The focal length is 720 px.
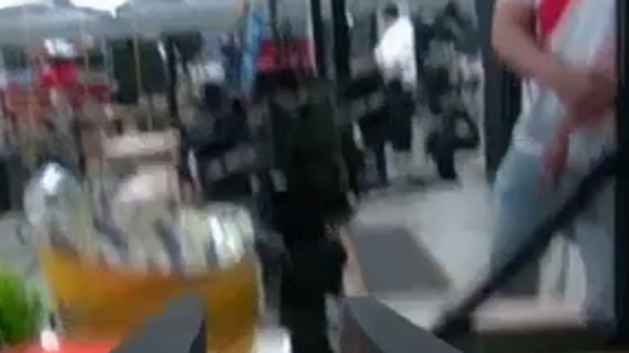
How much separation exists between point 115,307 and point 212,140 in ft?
1.108

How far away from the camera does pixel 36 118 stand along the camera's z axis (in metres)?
5.251

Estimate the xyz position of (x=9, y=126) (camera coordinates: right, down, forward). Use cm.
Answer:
(-233.3, -38.5, 523.7)

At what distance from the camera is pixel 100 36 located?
521.0cm

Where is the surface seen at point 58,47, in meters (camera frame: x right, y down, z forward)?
(-1.921, -0.971, 5.191)

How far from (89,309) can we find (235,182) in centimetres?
33.6

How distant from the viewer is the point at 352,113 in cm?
67.3

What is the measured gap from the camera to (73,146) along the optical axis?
5.290 m

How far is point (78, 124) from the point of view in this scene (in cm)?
526.7

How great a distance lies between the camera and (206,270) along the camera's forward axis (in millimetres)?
359

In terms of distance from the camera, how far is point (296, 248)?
2.538 feet

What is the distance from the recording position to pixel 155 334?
0.085m

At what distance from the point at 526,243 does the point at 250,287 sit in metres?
0.509

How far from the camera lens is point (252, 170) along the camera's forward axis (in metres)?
0.674

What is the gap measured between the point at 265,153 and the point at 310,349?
0.261 meters

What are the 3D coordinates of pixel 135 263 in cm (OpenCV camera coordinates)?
(-9.0, 4.4, 34.8)
